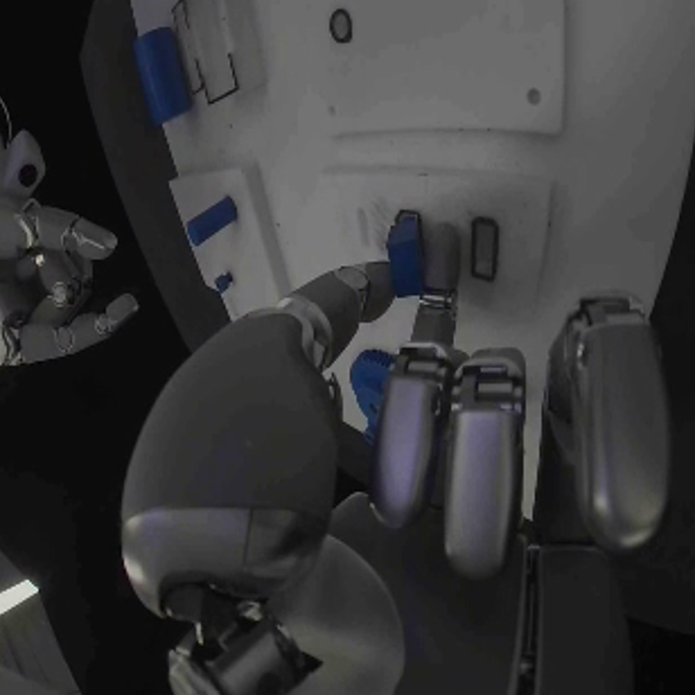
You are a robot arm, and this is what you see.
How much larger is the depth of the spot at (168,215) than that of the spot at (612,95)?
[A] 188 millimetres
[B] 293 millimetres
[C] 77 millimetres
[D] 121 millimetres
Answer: [B]
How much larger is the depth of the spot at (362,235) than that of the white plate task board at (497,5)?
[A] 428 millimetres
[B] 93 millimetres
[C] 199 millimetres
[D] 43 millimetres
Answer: [B]
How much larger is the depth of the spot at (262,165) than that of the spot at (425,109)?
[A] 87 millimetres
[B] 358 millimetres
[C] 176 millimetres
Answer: [A]
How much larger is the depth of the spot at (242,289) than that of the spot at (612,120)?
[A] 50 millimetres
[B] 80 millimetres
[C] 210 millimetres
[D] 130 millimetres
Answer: [C]
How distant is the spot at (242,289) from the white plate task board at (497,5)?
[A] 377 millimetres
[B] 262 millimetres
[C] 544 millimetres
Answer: [B]
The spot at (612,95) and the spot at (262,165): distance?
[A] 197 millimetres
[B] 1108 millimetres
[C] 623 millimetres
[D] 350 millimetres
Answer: [A]
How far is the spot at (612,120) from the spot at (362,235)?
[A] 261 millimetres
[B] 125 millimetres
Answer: [B]
